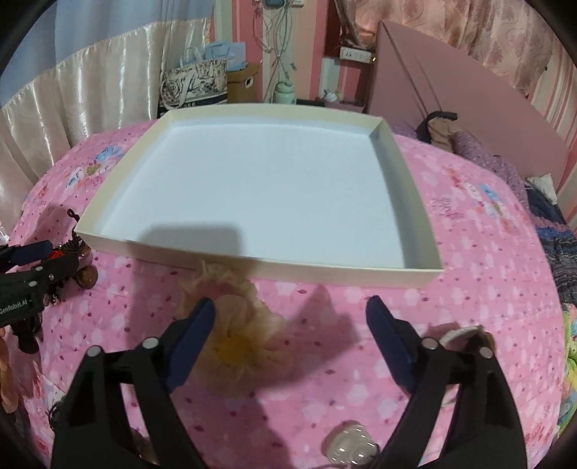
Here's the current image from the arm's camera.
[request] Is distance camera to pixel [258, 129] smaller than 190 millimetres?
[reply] No.
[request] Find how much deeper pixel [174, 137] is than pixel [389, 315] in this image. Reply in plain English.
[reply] Pixel [174, 137] sits deeper in the scene than pixel [389, 315], by 193 millimetres.
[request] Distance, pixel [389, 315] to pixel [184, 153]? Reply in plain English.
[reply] The real-world distance between pixel [389, 315] and pixel [184, 153] is approximately 285 millimetres.
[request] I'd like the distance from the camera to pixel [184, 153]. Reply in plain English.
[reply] Along the camera's viewing axis, pixel [184, 153] is 254 millimetres out.
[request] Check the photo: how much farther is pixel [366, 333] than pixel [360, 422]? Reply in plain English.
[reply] Behind pixel [360, 422], at a greater camera distance, sits pixel [366, 333], by 39 millimetres.
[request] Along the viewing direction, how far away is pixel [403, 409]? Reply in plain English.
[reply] Along the camera's viewing axis, pixel [403, 409] is 108 millimetres out.
